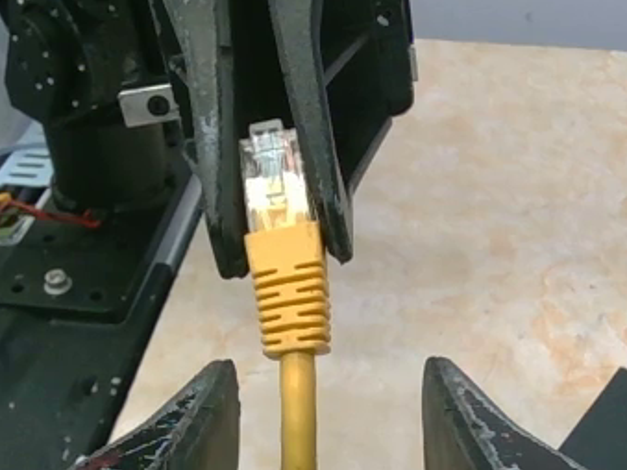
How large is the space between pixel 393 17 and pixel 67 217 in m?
0.284

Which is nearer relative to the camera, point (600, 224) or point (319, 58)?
point (319, 58)

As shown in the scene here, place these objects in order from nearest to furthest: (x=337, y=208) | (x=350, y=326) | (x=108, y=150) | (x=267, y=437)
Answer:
(x=337, y=208)
(x=267, y=437)
(x=350, y=326)
(x=108, y=150)

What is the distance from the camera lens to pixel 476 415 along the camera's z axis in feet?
0.365

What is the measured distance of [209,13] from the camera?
0.157 meters

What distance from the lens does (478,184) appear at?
485 millimetres

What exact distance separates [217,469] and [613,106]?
511mm

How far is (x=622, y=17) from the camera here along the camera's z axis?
670mm

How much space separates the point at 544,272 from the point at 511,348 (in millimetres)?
62

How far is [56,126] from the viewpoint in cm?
40.5

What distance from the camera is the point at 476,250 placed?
434mm

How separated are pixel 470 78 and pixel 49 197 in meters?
0.310

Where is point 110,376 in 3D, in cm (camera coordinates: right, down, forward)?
(-9.2, 6.5, 36.7)

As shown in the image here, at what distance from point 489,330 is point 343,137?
0.220 metres

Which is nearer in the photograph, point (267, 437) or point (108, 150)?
point (267, 437)

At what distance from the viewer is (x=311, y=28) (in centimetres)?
15.3

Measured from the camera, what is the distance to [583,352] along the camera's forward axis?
37.3 centimetres

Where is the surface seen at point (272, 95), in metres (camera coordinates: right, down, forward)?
(-0.008, -0.027, 0.157)

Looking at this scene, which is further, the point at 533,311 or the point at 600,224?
the point at 600,224

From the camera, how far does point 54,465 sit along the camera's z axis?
12.94 inches

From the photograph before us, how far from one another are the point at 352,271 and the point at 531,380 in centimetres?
11.2

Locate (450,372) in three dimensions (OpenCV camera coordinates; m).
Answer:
(0.024, 0.024, 0.135)

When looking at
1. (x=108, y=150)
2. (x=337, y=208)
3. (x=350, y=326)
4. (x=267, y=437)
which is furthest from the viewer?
(x=108, y=150)
